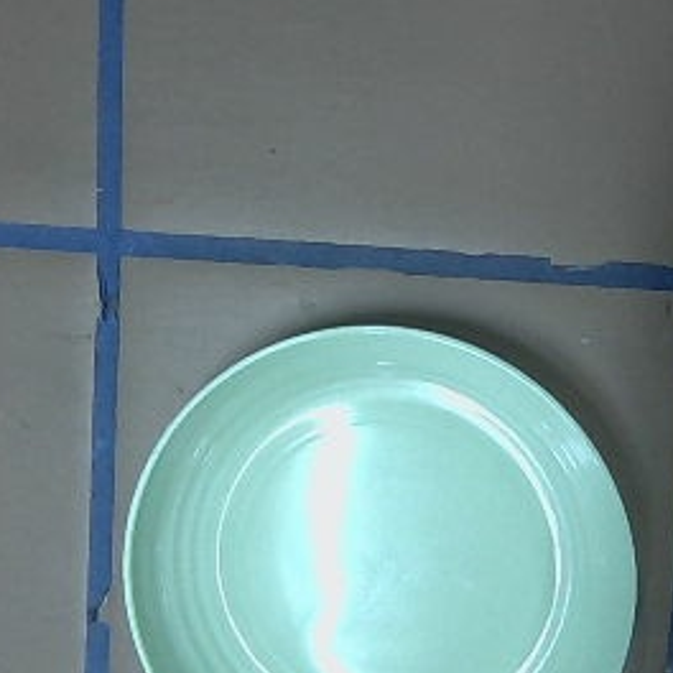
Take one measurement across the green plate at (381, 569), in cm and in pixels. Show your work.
Actual size ≈ 20.6 cm
Edges: (123, 577), (636, 577)
Apparent size = 636 - 123 = 513 px
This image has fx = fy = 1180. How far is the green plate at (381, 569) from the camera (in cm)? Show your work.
Distance from the camera = focal length · actual size / apparent size = 1180 · 20.6 / 513 = 47.4 cm
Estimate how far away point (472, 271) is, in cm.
46.8
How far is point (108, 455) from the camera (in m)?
0.49
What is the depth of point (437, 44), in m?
0.46
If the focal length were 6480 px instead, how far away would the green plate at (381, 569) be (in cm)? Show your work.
Distance from the camera = focal length · actual size / apparent size = 6480 · 20.6 / 513 = 260.2 cm
